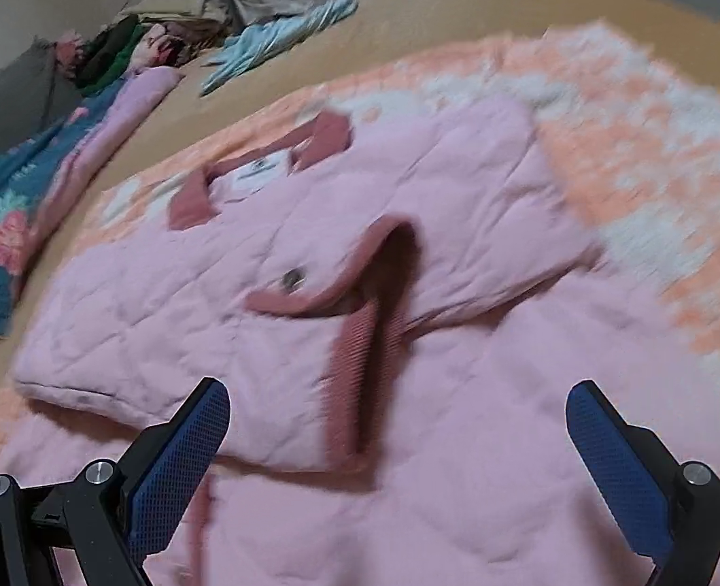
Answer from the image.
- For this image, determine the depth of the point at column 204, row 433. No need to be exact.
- 0.10 m.
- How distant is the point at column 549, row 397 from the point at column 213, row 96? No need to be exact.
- 1.01 m.
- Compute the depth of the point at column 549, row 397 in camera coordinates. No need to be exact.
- 0.18 m.
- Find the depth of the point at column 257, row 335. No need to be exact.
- 0.22 m.
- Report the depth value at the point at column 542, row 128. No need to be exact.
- 0.35 m.
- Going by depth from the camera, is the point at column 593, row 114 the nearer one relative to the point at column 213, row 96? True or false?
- True.
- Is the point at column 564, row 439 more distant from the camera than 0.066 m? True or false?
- True.
